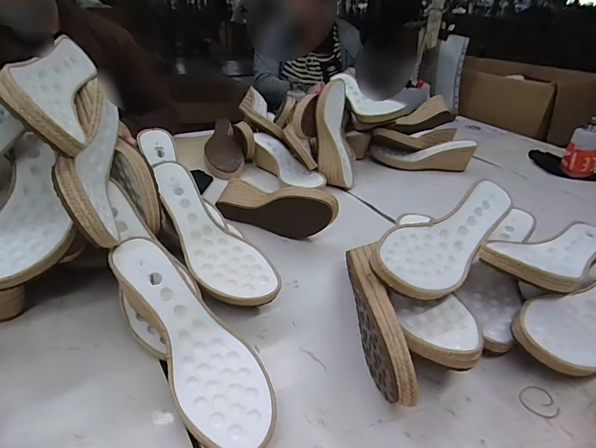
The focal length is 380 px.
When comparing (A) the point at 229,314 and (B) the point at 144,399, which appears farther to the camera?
(A) the point at 229,314

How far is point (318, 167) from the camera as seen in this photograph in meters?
0.796

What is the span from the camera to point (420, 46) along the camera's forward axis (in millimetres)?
1334

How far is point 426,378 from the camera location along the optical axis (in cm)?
40.5

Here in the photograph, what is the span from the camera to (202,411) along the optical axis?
33.7 centimetres

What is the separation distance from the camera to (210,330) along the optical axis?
394 millimetres

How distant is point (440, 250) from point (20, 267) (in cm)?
44.8

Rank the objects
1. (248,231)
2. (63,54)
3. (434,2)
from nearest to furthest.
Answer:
(63,54) → (248,231) → (434,2)

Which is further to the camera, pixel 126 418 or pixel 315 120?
pixel 315 120

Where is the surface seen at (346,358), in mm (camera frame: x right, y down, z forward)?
(54, 148, 421)

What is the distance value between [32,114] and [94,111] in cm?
12.4

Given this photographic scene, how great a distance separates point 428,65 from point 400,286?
1191 millimetres

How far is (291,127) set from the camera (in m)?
0.789

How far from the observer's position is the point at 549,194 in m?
0.817

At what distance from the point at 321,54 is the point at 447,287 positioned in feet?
4.046

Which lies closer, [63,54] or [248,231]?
[63,54]

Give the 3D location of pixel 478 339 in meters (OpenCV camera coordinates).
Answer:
(0.175, 0.112, 0.371)

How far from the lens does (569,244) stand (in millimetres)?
509

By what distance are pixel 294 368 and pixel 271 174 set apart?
51.2 cm

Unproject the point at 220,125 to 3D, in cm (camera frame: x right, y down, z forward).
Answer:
(-19.0, -24.0, 93.3)

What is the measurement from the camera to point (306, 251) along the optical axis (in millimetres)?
597

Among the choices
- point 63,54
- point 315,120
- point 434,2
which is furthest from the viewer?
point 434,2

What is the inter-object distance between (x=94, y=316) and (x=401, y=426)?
360 mm
